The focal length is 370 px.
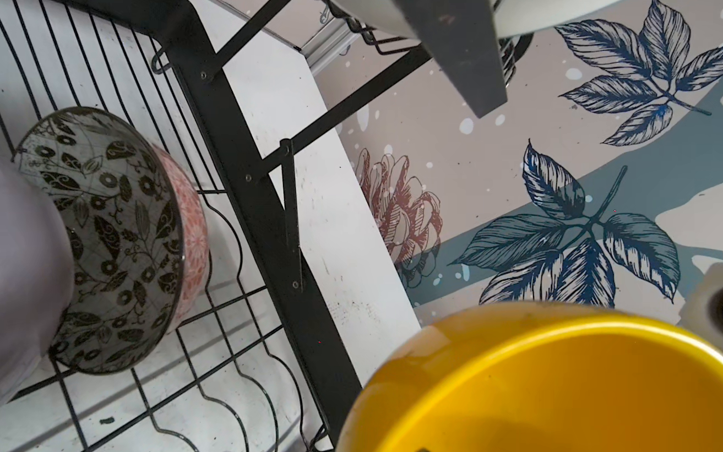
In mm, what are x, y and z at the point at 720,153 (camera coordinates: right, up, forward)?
(453, 83, 533)

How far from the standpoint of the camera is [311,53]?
74.2cm

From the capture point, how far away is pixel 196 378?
0.226 meters

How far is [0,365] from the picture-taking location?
9.8 cm

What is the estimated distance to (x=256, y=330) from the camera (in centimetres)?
30.5

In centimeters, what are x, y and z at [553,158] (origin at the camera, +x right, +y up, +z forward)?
(28.8, 9.3, 61.1)

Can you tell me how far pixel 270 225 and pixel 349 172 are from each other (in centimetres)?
36.1

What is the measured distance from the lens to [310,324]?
31.4 centimetres

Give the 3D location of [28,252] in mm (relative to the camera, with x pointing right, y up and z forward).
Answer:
(-105, -8, 106)

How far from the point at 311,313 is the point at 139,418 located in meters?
0.151

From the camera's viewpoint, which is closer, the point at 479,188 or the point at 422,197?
the point at 479,188

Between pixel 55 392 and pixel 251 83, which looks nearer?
pixel 55 392

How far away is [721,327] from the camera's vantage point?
0.171m

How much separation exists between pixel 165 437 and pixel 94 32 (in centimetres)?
29.3

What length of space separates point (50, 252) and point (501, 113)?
0.639 metres

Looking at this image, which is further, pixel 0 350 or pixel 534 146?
pixel 534 146

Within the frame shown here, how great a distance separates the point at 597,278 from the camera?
0.597 m

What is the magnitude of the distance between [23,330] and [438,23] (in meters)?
0.146

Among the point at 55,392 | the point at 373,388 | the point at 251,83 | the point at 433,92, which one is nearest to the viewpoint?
the point at 373,388

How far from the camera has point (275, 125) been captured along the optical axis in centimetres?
50.8

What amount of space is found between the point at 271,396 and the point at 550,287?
0.497 meters

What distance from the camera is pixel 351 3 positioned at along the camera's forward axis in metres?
0.152

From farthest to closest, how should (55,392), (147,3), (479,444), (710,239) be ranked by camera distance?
(710,239) > (147,3) > (55,392) > (479,444)
